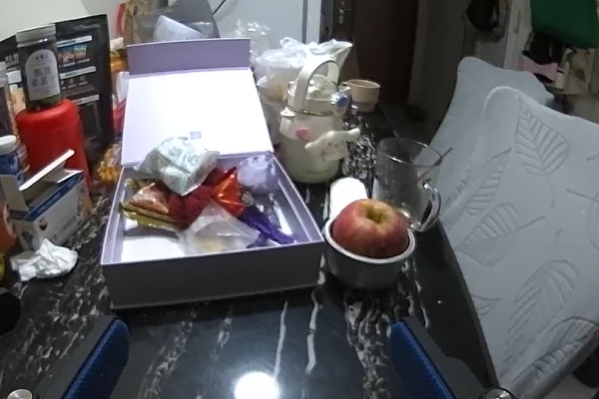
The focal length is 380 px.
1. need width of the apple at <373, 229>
roughly 7.9 centimeters
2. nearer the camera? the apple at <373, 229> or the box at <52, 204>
the apple
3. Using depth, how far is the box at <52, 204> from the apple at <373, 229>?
roughly 37.4 centimeters
